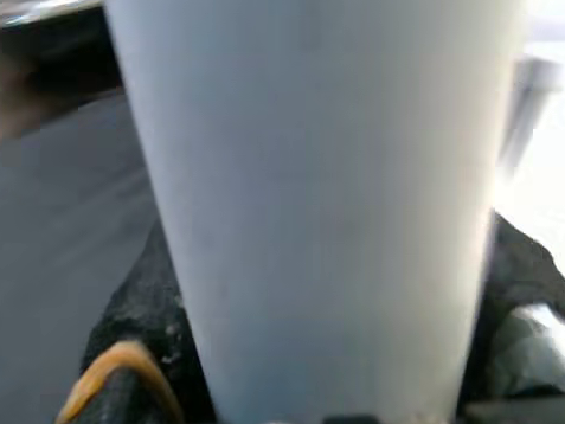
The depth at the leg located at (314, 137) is 5 centimeters.
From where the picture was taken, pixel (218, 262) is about 6 centimeters away.
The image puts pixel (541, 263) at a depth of 7 centimeters.
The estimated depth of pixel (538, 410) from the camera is 6 centimeters.
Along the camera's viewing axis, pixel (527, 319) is 6 centimeters out.
